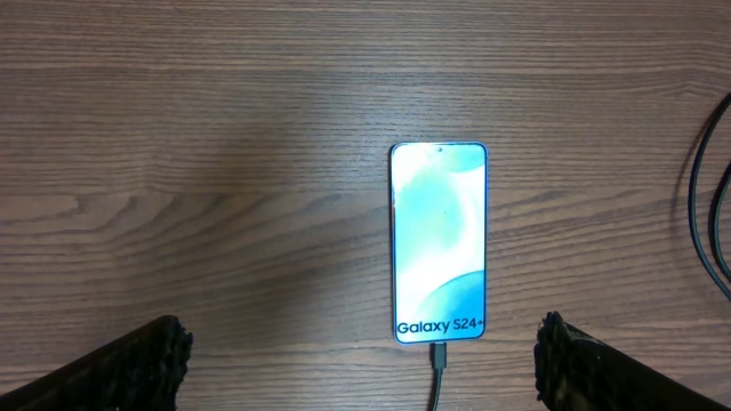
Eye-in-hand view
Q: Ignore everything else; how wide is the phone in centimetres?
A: 7.5
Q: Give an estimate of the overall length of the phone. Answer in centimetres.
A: 15.7
